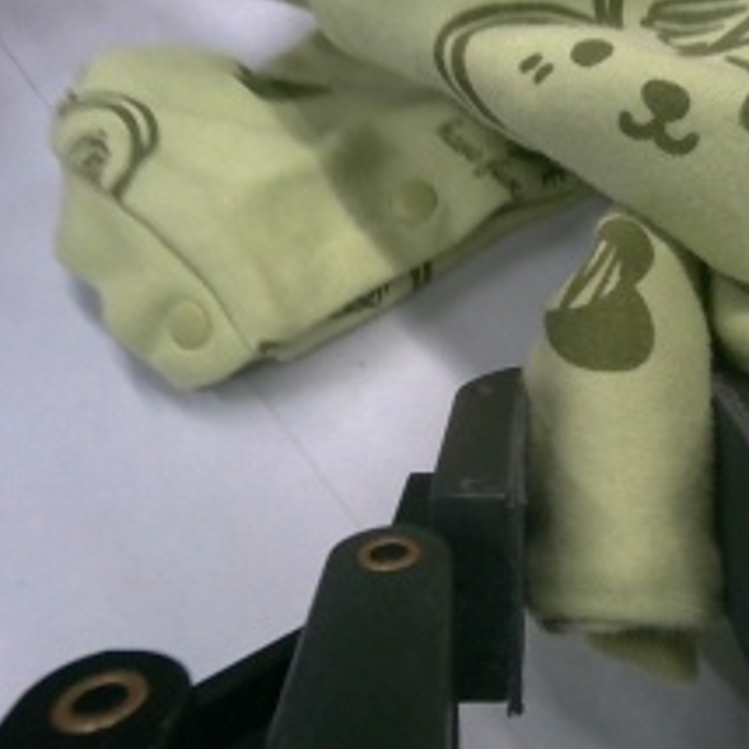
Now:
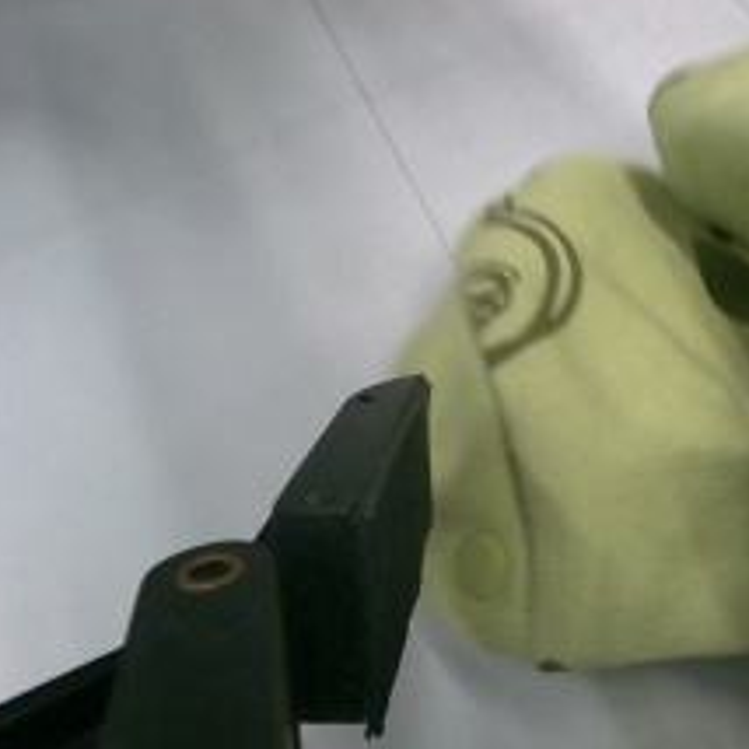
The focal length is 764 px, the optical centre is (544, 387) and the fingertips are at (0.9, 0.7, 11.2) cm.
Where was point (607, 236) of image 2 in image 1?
[160, 85]
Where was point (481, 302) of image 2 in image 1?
[88, 162]
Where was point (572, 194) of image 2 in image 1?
[120, 71]
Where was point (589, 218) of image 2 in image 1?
[141, 81]
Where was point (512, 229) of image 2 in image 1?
[84, 108]
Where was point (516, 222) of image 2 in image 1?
[84, 103]
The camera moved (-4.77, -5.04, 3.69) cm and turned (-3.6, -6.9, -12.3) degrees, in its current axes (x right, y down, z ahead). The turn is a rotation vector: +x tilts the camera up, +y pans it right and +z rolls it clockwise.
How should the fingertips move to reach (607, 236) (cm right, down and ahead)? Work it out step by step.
Same point in image 1: (160, 85)
Lens distortion: small
Without the rotation = (160, 85) rotated by (3.6, 6.9, 12.3) degrees = (334, -21)
Shift in x = 334 - 607 = -273 px
Pixels from centre = 334 - 544 = -210 px
Depth = (focal length * move right - pixels from centre * move ahead) / shift = (764 * (-4.77) - (-210) * 3.69) / (-273) = (-3644.28 - (-774.9)) / (-273) = -2869.38 / (-273) = 10.5 cm
Right of the camera = (x - centre x) * depth / focal length = (607 - 544) * 10.5 / 764 = 0.9 cm
Down from the camera = (y - centre y) * depth / focal length = (236 - 387) * 10.5 / 764 = -2.1 cm
Offset = (right, down, depth) - fingertips = (0.9, -2.1, 10.5) - (0.9, 0.7, 11.2) = (0.0, -2.8, -0.7) cm
Between the fingers? no
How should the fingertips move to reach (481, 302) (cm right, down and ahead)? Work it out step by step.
Same point in image 1: (88, 162)
Lens distortion: small
Without the rotation = (88, 162) rotated by (3.6, 6.9, 12.3) degrees = (255, 44)
Shift in y = 44 - 302 = -258 px
Pixels from centre = 44 - 387 = -343 px
Depth = (focal length * move down - pixels from centre * move ahead) / shift = (764 * (-5.04) - (-343) * 3.69) / (-258) = (-3850.56 - (-1265.67)) / (-258) = -2584.89 / (-258) = 10.0 cm
Right of the camera = (x - centre x) * depth / focal length = (481 - 544) * 10.0 / 764 = -0.8 cm
Down from the camera = (y - centre y) * depth / focal length = (302 - 387) * 10.0 / 764 = -1.1 cm
Offset = (right, down, depth) - fingertips = (-0.8, -1.1, 10.0) - (0.9, 0.7, 11.2) = (-1.7, -1.8, -1.2) cm
Between the fingers? no
